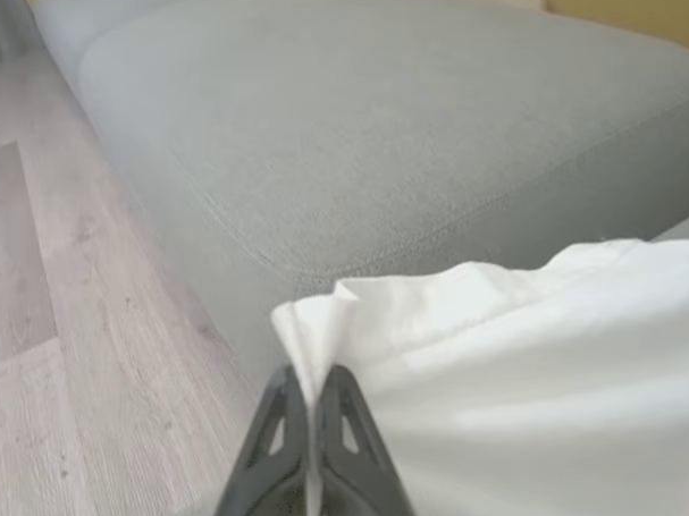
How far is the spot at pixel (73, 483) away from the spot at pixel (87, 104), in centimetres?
roughly 76.2 cm
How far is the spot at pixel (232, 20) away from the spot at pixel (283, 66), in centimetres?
roughly 28.6 cm
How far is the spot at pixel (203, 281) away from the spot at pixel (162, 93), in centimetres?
roughly 32.9 cm
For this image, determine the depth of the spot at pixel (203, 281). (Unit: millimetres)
Depth: 626 mm.
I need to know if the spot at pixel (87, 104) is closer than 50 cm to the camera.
No.
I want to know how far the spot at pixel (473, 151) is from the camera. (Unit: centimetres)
That's 51.6 cm.
